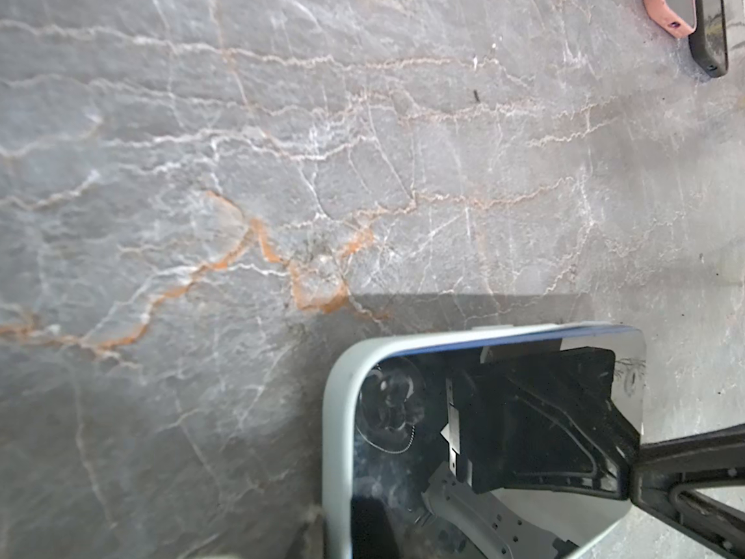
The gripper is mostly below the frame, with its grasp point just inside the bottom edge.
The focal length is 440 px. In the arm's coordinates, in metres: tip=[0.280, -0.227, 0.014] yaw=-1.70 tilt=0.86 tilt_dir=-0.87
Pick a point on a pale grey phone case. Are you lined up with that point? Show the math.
Pale grey phone case: at (335, 449)
Where the gripper would land if it went straight down: (352, 546)
Offset right in the image ≈ -0.006 m
Offset up in the image ≈ 0.019 m
Image right, in the arm's axes = (cos(yaw), sin(yaw)) = (cos(-1.70), sin(-1.70)) = (-0.129, -0.992)
Image up, in the arm's axes = (-sin(yaw), cos(yaw)) = (0.992, -0.129)
Move = offset right × image right + offset up × image up = -0.006 × (-0.129, -0.992) + 0.019 × (0.992, -0.129) = (0.020, 0.004) m
New position = tip + move = (0.280, -0.227) + (0.020, 0.004) = (0.300, -0.223) m
Distance to move = √(0.020² + 0.004²) = 0.02040 m
Lined up (within 0.02 m)? 0.02040 ≥ 0.02, so no
